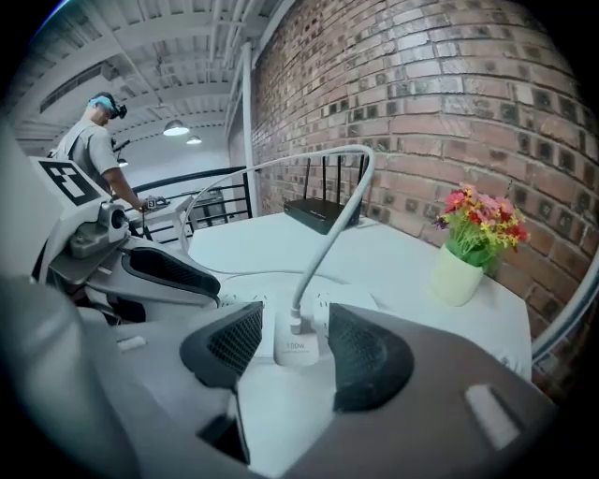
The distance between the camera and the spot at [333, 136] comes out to 0.54m.
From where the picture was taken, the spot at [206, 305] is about 0.09m away.
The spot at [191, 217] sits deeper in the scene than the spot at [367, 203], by 0.70m.
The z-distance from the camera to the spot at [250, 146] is 1.29m.
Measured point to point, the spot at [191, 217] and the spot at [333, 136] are 1.41m apart.
